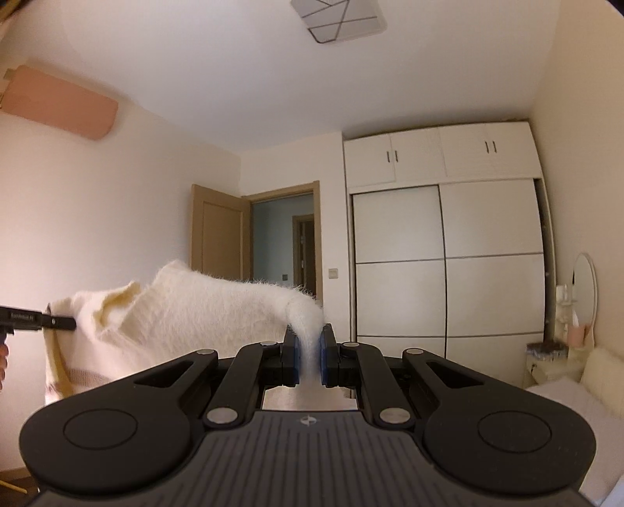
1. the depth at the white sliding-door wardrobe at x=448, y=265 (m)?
2.302 metres
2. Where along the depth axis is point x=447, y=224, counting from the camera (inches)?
91.9 inches
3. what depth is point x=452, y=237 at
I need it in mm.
2307 millimetres
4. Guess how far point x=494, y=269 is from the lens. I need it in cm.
210.6 centimetres
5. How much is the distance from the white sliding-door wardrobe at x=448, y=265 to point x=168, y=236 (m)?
2.446 metres
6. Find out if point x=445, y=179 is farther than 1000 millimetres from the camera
yes
